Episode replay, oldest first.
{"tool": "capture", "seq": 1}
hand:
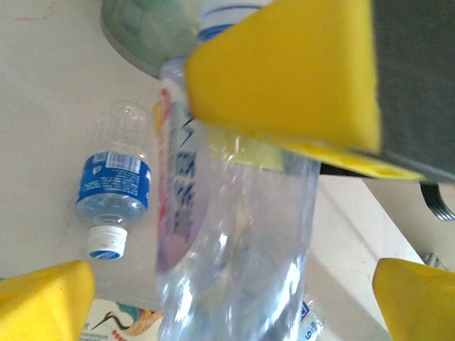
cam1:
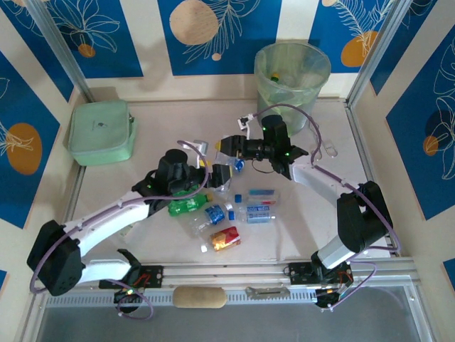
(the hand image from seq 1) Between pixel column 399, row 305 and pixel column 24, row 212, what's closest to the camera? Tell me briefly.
The closer one is pixel column 399, row 305.
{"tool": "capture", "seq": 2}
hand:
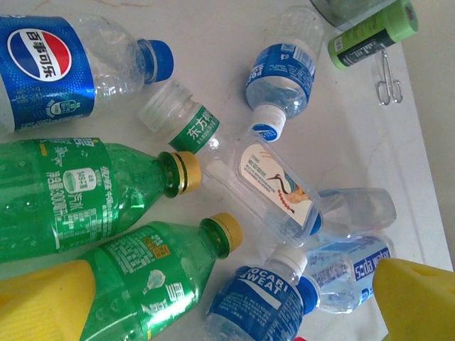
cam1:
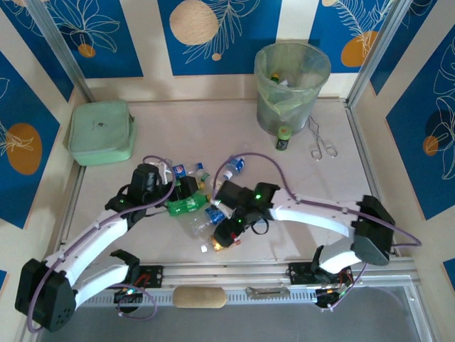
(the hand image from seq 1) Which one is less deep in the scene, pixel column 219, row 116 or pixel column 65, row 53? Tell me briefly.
It's pixel column 219, row 116.
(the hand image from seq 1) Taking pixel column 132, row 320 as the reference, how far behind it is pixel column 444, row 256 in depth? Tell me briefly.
Estimated 39.9 cm.
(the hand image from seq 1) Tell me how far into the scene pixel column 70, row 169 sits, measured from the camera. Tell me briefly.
Pixel column 70, row 169 sits about 29.1 cm away.
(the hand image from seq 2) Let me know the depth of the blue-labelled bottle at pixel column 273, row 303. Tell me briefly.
19.1 cm from the camera.
